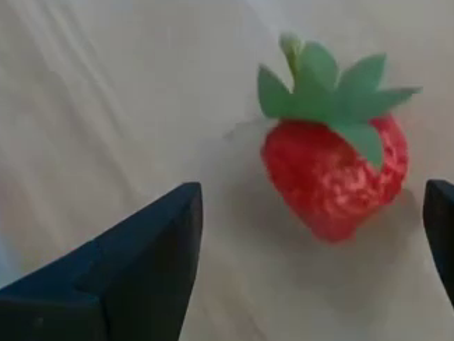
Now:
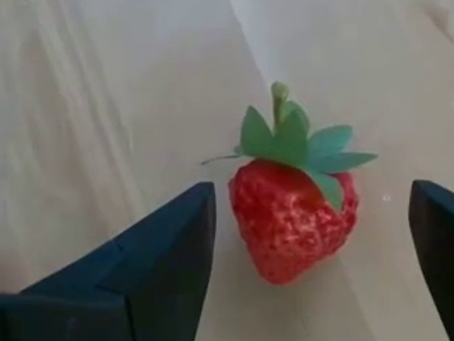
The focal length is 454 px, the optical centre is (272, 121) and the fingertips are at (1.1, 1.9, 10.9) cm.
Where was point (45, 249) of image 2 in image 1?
[36, 162]
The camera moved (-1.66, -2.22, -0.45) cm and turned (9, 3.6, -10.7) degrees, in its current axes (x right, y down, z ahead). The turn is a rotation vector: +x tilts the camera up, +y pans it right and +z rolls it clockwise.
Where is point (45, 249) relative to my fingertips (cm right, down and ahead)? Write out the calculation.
Same point in image 1: (36, 162)
Lens distortion: small
Without the rotation = (36, 162) rotated by (-9, -3.6, 10.7) degrees = (-17, 187)
Shift in x = -17 - 45 = -62 px
Pixels from centre = -17 - 272 = -289 px
Depth = (focal length * move right - pixels from centre * move ahead) / shift = (454 * (-1.66) - (-289) * (-0.45)) / (-62) = (-753.64 - 130.05) / (-62) = -883.69 / (-62) = 14.3 cm
Right of the camera = (x - centre x) * depth / focal length = (45 - 272) * 14.3 / 454 = -7.2 cm
Down from the camera = (y - centre y) * depth / focal length = (249 - 121) * 14.3 / 454 = 4.0 cm
From the fingertips = (right, down, depth) - fingertips = (-7.2, 4.0, 14.3) - (1.1, 1.9, 10.9) = (-8.3, 2.1, 3.4) cm
Would closing now pinch that exact spot? no
